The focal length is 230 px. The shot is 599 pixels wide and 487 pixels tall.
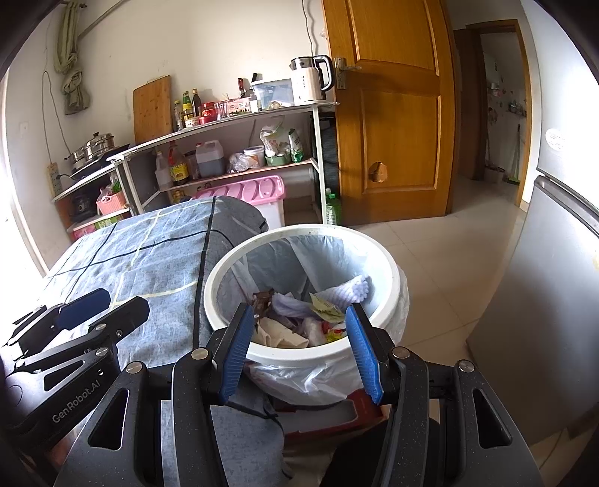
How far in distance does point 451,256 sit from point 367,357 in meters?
1.240

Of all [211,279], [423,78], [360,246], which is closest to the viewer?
[211,279]

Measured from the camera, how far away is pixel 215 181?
1.345m

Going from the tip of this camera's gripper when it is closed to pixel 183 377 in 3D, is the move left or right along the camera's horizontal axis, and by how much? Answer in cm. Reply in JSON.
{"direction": "left", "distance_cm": 3.8}

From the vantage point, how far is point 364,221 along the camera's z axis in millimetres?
1362

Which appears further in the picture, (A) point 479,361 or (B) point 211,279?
(A) point 479,361

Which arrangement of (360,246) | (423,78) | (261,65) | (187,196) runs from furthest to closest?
(187,196)
(261,65)
(423,78)
(360,246)

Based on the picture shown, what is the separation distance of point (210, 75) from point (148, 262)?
134.8 centimetres

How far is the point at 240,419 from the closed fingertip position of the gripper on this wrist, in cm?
16.3

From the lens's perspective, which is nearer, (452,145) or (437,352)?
(437,352)

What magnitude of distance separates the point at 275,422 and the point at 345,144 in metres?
1.210

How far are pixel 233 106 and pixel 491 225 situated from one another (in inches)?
75.22

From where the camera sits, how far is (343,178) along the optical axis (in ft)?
4.001

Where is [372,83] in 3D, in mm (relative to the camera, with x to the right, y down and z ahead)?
(382, -864, 903)

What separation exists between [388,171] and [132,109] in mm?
1747

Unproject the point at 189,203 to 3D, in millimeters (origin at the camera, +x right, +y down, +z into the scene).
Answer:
(-282, -126, 541)

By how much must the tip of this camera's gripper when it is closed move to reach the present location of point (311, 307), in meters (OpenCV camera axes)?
(0.019, 0.048, 0.214)

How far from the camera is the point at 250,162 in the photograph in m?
1.215

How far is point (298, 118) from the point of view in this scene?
1.259 metres

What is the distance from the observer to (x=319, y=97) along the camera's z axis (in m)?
0.826

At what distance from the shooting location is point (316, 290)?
1.313ft

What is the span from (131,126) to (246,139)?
0.864 meters

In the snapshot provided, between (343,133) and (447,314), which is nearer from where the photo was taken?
(447,314)

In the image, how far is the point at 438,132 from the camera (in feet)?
3.449

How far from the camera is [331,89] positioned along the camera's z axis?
0.957 metres

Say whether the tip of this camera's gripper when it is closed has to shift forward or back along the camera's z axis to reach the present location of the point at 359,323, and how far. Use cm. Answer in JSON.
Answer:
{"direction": "back", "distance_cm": 3.2}

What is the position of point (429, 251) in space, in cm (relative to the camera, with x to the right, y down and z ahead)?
(70.6, -0.5, 109.6)
